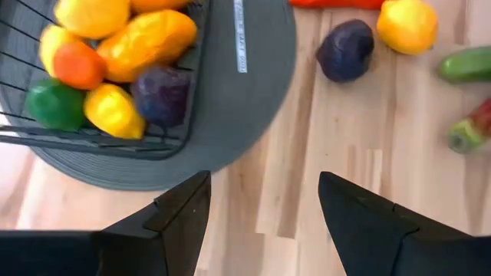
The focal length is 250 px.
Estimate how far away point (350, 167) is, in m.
0.283
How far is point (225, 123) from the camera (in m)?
0.288
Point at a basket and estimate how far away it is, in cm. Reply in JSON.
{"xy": [26, 14], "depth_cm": 30.5}
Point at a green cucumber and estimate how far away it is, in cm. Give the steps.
Location: (464, 67)
Edges: (464, 50), (465, 81)
Apparent size = sqrt((465 - 464)^2 + (81 - 50)^2) = 31 px
True size ≈ 3.4 cm
Depth = focal length * true size / apparent size = 250 * 3.4 / 31 = 27.4 cm
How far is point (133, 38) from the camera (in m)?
0.249
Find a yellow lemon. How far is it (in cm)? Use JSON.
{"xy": [408, 19], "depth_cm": 26.1}
